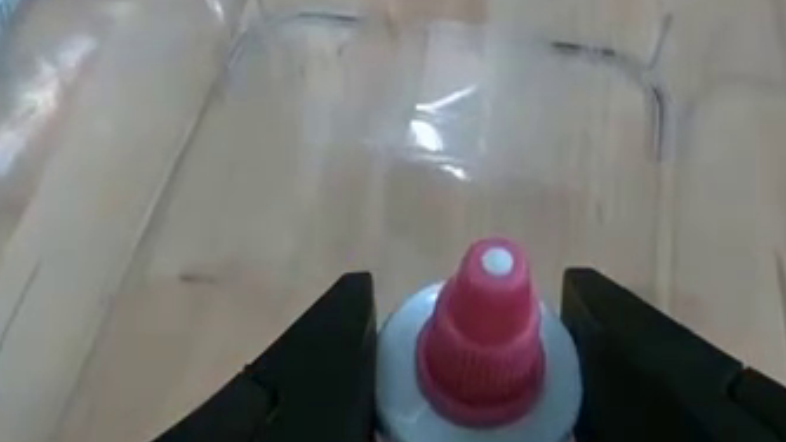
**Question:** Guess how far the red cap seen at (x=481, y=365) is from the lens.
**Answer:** The red cap seen at (x=481, y=365) sits 8.0 cm from the camera.

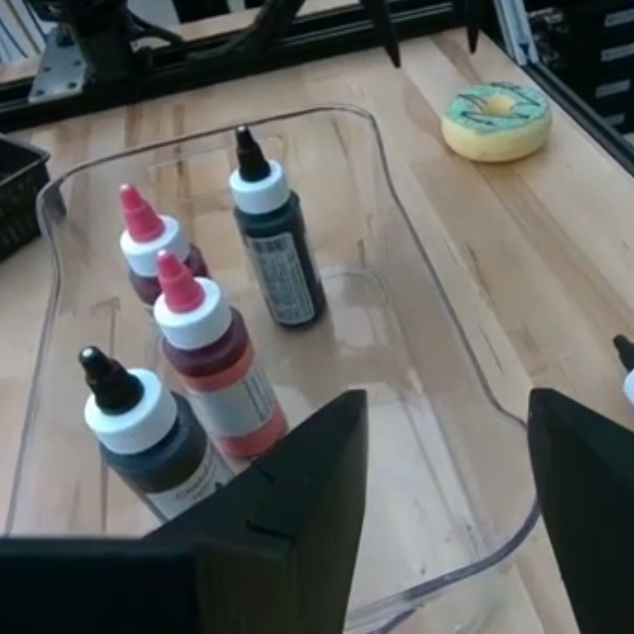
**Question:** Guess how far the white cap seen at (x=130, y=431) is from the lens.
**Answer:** The white cap seen at (x=130, y=431) sits 20.4 cm from the camera.

